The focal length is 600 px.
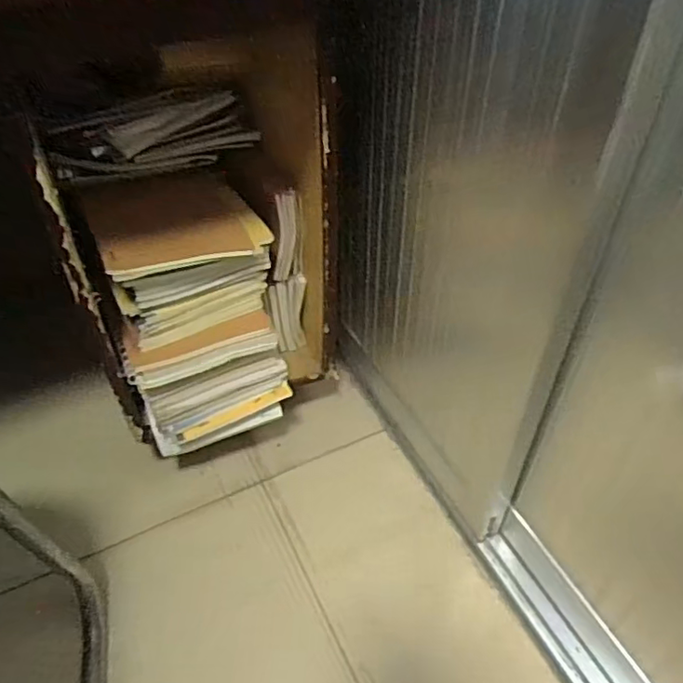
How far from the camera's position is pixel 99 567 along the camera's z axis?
778mm

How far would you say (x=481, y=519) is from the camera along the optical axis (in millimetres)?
814

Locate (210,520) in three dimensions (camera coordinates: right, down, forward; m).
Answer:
(-0.190, 0.261, 0.871)

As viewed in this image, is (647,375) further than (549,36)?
Yes

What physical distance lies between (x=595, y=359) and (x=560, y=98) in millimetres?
236

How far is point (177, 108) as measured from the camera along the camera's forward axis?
776 millimetres

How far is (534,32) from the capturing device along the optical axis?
1.498 ft

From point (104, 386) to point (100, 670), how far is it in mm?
343

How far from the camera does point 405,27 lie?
0.594m

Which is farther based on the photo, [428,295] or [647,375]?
[428,295]

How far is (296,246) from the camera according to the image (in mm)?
839

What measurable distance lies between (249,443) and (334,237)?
1.293 ft

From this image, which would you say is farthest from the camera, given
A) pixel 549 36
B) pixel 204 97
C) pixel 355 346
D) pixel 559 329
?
pixel 355 346

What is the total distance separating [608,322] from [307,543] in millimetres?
531

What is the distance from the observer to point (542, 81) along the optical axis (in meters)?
0.469

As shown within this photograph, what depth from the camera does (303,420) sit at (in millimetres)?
1022

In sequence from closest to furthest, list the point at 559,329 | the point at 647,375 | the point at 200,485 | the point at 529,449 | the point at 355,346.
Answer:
the point at 647,375
the point at 559,329
the point at 529,449
the point at 200,485
the point at 355,346

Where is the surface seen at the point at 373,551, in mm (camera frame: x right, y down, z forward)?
(47, 304, 868)

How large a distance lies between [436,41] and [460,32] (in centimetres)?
3.6

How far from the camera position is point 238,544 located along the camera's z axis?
85.6 cm

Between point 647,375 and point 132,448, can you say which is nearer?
point 647,375

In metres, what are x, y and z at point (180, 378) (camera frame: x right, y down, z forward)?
(-0.211, 0.048, 0.784)

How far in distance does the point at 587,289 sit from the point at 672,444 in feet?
0.510
